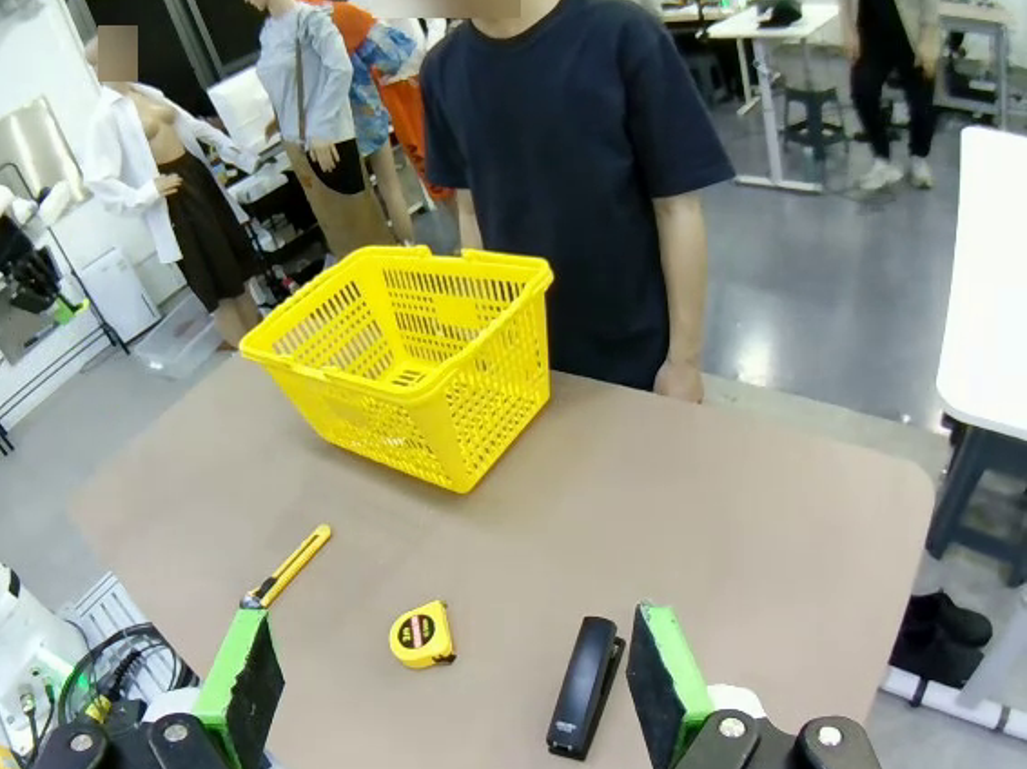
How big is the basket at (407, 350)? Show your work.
Physical size ≈ 34.4 cm
Edges: (330, 441), (516, 255)
Size in the image = √((516 − 330)² + (441 − 255)²) = 263 px
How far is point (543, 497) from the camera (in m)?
0.722
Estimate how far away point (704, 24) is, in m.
3.017
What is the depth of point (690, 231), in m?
0.808
